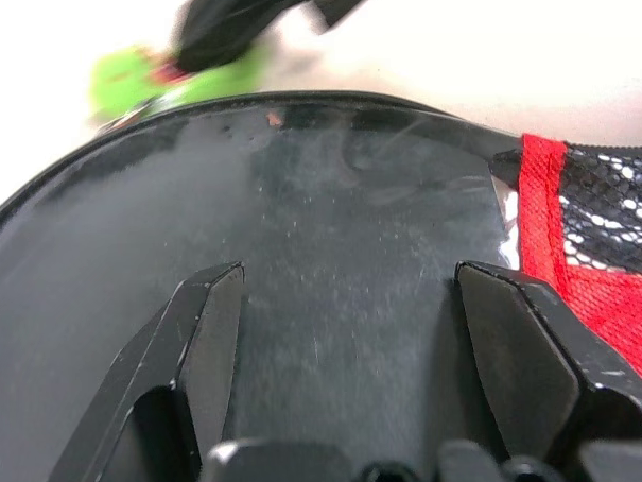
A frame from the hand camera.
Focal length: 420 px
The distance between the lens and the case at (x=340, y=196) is 0.129 m.
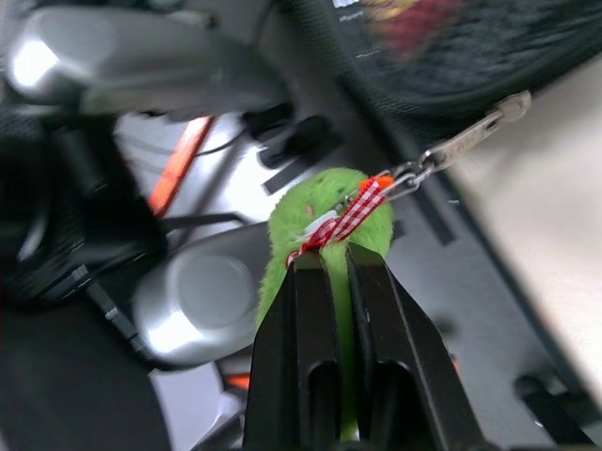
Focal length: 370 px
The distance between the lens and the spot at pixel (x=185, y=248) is 0.288 m.
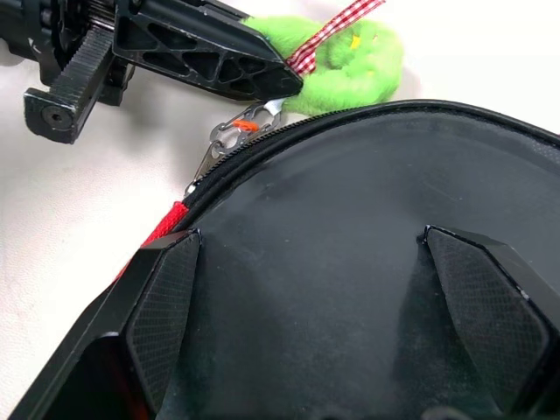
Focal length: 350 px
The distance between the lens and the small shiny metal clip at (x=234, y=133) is 0.129 m.
